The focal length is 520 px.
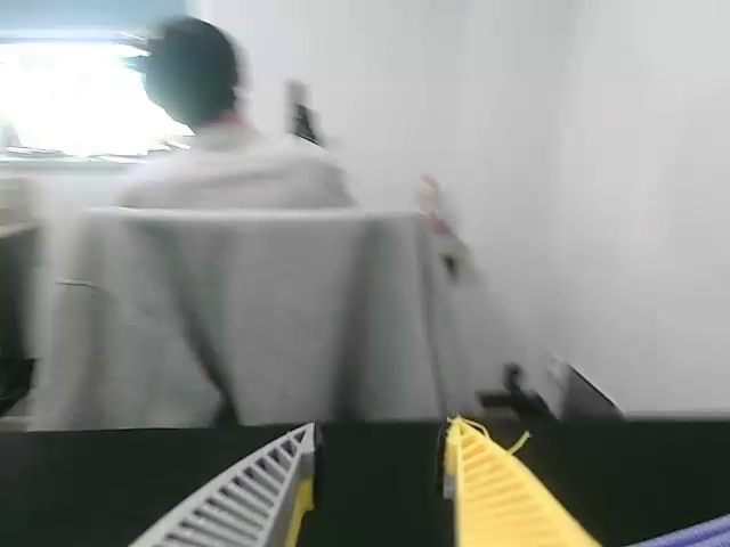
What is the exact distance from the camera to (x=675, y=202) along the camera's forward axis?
1.287 m

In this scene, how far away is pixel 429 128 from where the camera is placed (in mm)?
2093

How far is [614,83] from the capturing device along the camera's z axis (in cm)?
151.9

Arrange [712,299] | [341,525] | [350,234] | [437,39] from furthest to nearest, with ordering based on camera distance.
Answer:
[437,39]
[712,299]
[350,234]
[341,525]

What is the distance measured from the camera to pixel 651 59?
1352 millimetres

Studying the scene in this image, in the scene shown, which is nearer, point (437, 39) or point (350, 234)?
point (350, 234)

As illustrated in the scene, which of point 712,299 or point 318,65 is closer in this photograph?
point 712,299

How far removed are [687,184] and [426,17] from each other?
116.5 centimetres

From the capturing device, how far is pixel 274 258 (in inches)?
26.25

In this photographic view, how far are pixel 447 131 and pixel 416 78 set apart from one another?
241 millimetres

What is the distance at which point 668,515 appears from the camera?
1.449 ft

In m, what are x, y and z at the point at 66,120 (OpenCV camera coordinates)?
(-1.323, -0.687, 2.411)

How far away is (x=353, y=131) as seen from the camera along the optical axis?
213.3 centimetres

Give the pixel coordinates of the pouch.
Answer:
(707, 531)

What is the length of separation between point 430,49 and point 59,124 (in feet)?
5.628

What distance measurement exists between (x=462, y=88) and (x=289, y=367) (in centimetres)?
165.9

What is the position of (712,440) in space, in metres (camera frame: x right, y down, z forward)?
(0.375, 0.179, 0.541)

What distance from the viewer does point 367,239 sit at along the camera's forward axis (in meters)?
0.678
